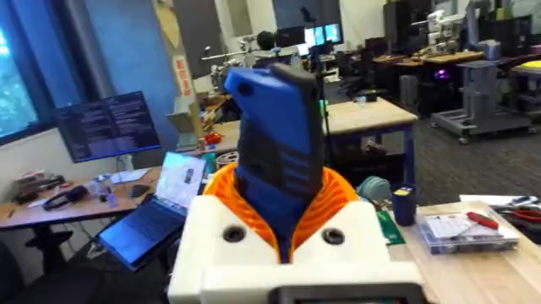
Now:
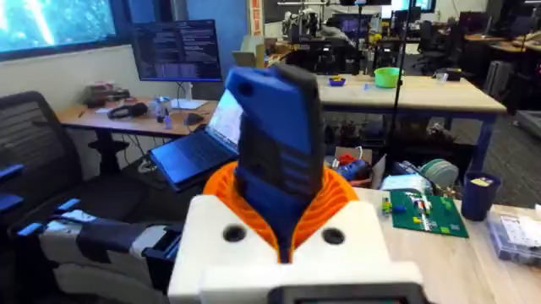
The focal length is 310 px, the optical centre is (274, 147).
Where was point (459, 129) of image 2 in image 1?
[390, 140]
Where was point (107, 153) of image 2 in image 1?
[49, 248]
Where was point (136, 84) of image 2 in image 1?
[70, 168]
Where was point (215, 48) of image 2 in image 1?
[148, 116]
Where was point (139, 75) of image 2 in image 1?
[72, 158]
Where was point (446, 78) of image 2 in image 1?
[365, 101]
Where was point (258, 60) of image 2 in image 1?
[193, 117]
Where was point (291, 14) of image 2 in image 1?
[217, 67]
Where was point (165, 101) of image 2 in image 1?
[105, 179]
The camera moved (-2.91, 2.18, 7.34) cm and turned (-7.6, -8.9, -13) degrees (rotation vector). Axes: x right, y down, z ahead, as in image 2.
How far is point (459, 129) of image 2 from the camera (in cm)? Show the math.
Match in image 1: (390, 140)
Lens distortion: small
With the camera's turn undone = (390, 140) rotated by (7.6, 8.9, 13) degrees = (453, 131)
Parallax in x = 453 − 459 = -6 px, too small to triangulate
Depth ≈ 343.2 cm
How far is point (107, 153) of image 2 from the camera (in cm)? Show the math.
Match in image 1: (49, 248)
Lens distortion: small
With the camera's turn undone = (49, 248) rotated by (7.6, 8.9, 13) degrees = (109, 156)
Parallax in y = 156 − 153 = 3 px, too small to triangulate
Depth ≈ 188.2 cm
